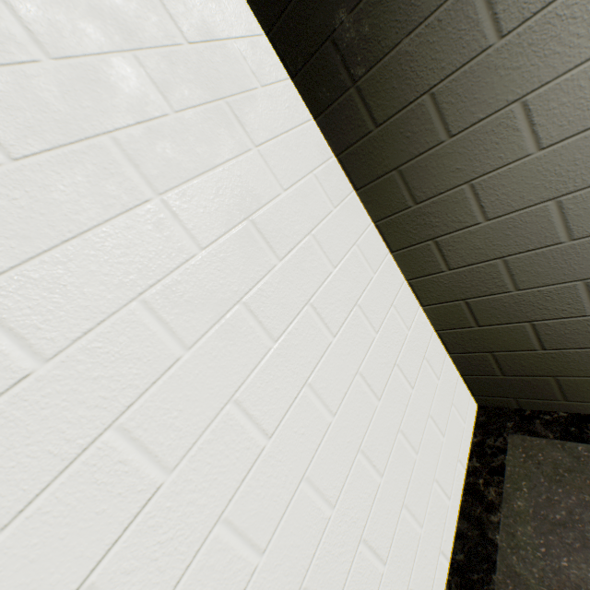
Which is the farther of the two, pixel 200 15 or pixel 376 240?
pixel 376 240

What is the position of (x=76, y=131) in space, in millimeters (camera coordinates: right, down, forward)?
(-473, -355, 641)

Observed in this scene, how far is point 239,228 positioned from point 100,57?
19.8 inches

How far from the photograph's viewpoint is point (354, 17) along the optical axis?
0.95 metres

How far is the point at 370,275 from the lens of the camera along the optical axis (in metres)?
1.26

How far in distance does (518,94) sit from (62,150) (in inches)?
47.0

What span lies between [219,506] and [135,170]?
0.82 metres

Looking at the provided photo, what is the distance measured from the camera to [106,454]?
1.86 ft

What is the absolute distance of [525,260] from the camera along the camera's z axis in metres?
1.11

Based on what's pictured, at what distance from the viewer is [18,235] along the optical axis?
0.55 m

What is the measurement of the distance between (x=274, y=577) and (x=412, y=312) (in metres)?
1.12

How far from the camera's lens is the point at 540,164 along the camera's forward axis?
3.04 feet

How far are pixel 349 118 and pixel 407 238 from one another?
54cm

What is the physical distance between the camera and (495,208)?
1063mm

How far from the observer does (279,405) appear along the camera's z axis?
84cm

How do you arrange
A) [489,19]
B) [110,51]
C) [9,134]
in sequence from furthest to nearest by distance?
[489,19] → [110,51] → [9,134]

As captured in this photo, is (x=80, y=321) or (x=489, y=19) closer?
(x=80, y=321)

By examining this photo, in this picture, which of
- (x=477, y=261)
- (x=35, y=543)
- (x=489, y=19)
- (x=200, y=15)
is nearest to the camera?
(x=35, y=543)

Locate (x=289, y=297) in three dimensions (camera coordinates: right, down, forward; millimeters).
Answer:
(-19, 7, 943)

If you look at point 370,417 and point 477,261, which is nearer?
point 370,417

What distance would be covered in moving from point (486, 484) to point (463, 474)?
101 millimetres

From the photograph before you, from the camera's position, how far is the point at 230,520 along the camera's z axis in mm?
695

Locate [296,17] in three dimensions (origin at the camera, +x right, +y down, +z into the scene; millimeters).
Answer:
(5, -968, 1027)
